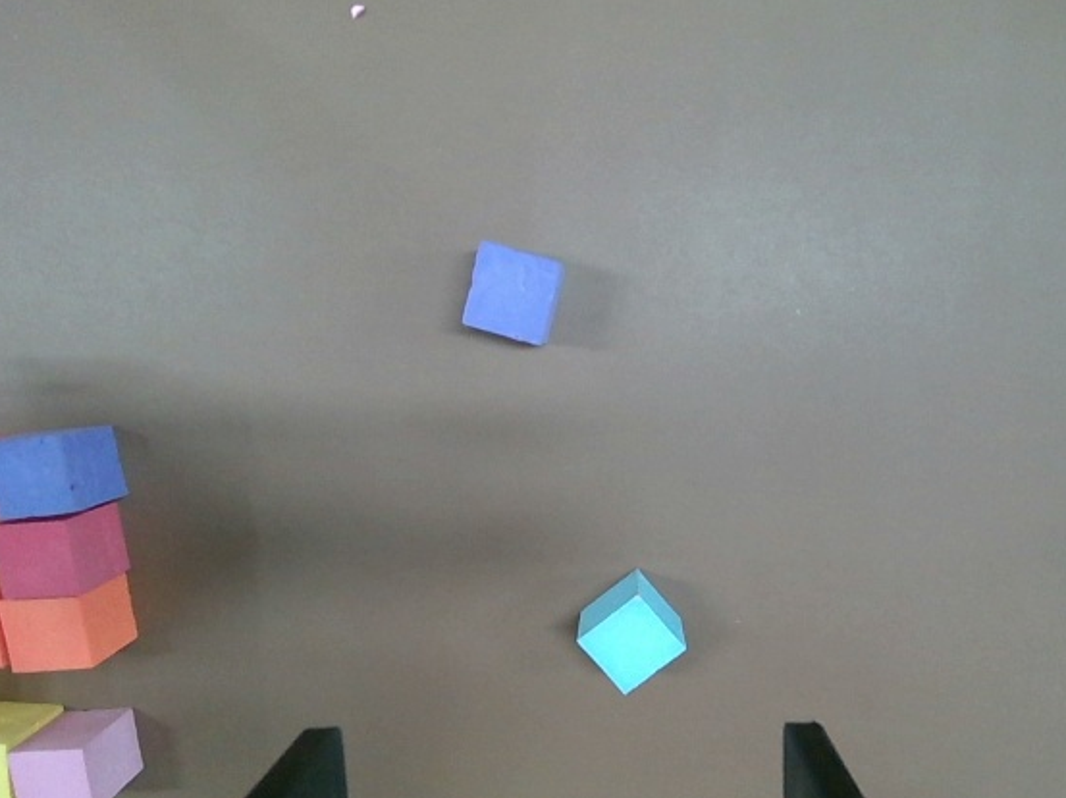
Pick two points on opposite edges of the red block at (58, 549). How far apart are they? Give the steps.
Physical size: about 6.0 cm
Edges: (53, 519), (68, 597)
Size in the image = sqrt((68 - 53)^2 + (597 - 519)^2) = 79 px
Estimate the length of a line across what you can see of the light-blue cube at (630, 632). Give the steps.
Physical size: about 7.2 cm
Edges: (603, 597), (660, 670)
Size in the image = sqrt((660 - 603)^2 + (670 - 597)^2) = 93 px
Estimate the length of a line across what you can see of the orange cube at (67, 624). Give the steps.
Physical size: about 5.5 cm
Edges: (63, 599), (76, 667)
Size in the image = sqrt((76 - 63)^2 + (667 - 599)^2) = 69 px
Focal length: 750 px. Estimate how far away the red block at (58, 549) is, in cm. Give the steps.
Depth = focal length * physical size / size in the image = 750 * 6.0 / 79 = 57.0 cm
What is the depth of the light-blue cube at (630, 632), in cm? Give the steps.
Depth = focal length * physical size / size in the image = 750 * 7.2 / 93 = 58.1 cm
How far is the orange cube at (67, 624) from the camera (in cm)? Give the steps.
Depth = focal length * physical size / size in the image = 750 * 5.5 / 69 = 59.8 cm
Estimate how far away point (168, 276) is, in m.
0.577
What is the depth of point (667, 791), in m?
0.656
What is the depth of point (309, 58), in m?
0.546
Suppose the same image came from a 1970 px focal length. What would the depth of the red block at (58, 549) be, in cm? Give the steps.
Depth = focal length * physical size / size in the image = 1970 * 6.0 / 79 = 149.6 cm
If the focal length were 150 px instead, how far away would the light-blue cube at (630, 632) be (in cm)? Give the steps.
Depth = focal length * physical size / size in the image = 150 * 7.2 / 93 = 11.6 cm
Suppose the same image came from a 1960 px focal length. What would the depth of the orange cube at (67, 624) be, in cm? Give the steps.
Depth = focal length * physical size / size in the image = 1960 * 5.5 / 69 = 156.2 cm
